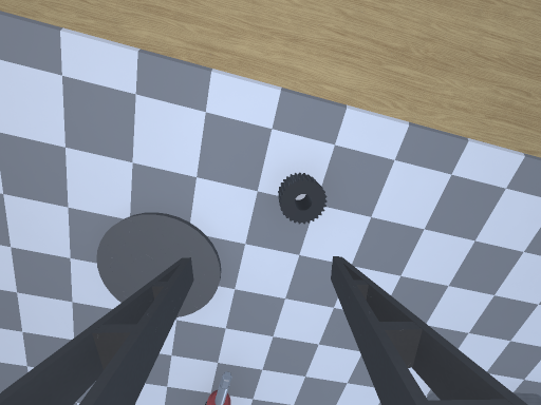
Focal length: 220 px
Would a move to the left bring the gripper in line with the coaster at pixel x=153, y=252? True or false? true
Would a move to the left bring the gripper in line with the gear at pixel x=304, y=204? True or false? false
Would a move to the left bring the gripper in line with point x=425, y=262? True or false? false
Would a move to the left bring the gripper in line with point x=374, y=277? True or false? false
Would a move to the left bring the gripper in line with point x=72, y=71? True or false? true
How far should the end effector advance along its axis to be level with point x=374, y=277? 6.6cm
